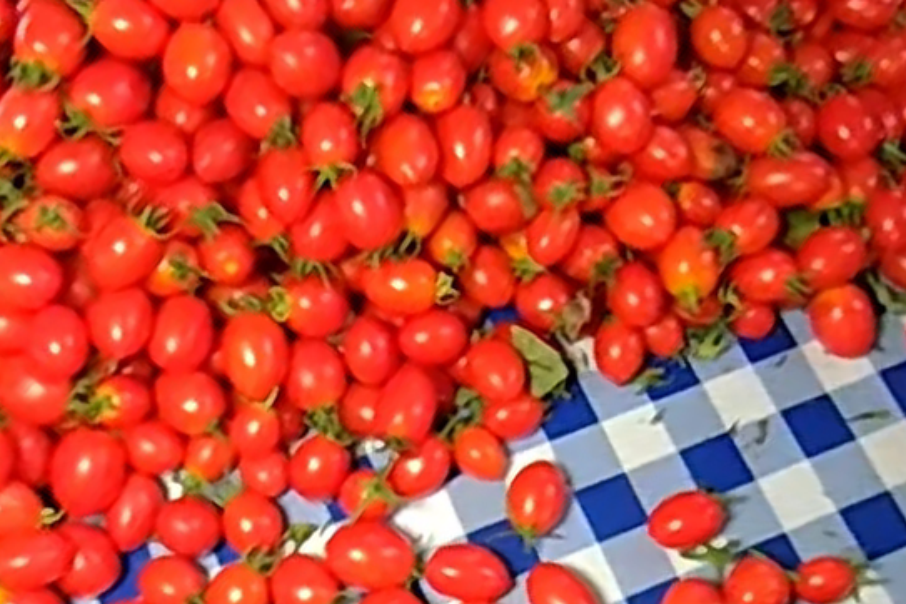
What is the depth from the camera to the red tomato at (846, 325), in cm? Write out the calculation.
Edges: (846, 283), (846, 359)
True span across the line of sight ≈ 3.3 cm
Span in the image = 359 − 283 = 76 px
Focal length ≈ 1110 px
Depth = focal length × true span ÷ span in the image = 1110 × 3.3 ÷ 76 = 48.2 cm
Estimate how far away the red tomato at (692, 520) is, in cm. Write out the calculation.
Edges: (647, 520), (727, 520)
True span across the line of sight ≈ 3.2 cm
Span in the image = 727 − 647 = 80 px
Depth = focal length × true span ÷ span in the image = 1110 × 3.2 ÷ 80 = 44.4 cm
